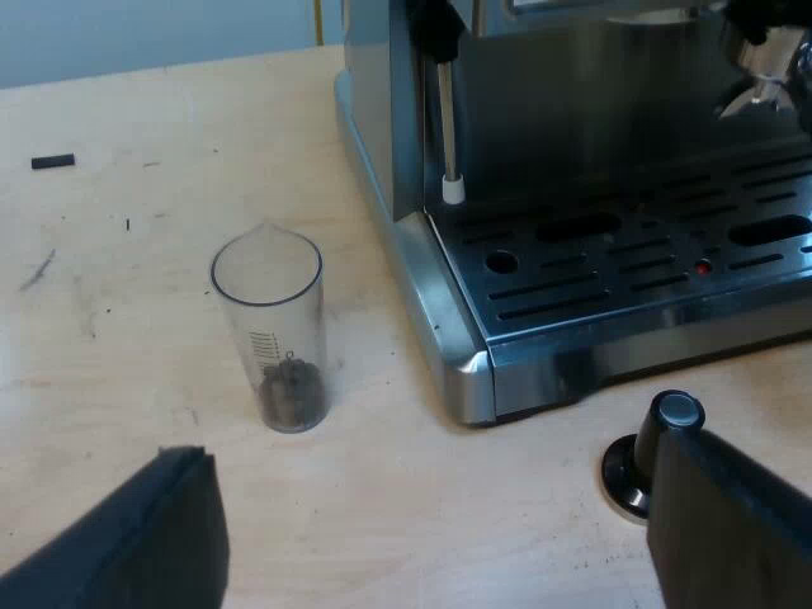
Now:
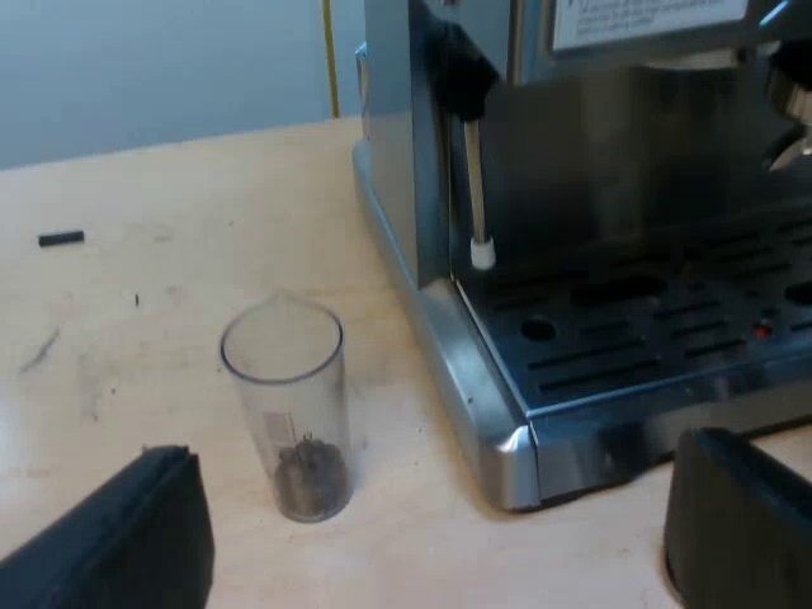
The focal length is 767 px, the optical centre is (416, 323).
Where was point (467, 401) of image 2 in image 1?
[434, 327]
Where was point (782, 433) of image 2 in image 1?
[720, 362]
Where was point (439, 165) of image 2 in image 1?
[414, 106]
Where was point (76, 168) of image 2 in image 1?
[64, 91]
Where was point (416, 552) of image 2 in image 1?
[385, 459]
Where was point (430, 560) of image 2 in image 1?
[398, 466]
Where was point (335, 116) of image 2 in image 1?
[318, 43]
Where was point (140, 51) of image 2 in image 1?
out of view
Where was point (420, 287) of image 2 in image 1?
[395, 220]
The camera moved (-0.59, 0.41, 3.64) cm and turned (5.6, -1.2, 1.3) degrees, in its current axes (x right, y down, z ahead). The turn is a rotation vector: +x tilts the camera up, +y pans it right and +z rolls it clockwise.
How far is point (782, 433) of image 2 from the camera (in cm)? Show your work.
Same point in image 1: (720, 362)
Lens distortion: small
Corrected for the turn = (720, 362) rotated by (-5.6, 1.2, -1.3) degrees = (743, 431)
Disparity in x = 743 - 782 = -39 px
Pixels from centre = 743 - 416 = 327 px
Depth = (focal length × move right - pixels from centre × move ahead) / disparity = (767 × (-0.59) - 327 × 3.64) / (-39) = (-452.53 - 1190.28) / (-39) = -1642.81 / (-39) = 42.1 cm
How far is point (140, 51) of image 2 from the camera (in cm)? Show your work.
Same point in image 1: out of view, so can't triangulate
Depth by eye ≈ 108.0 cm
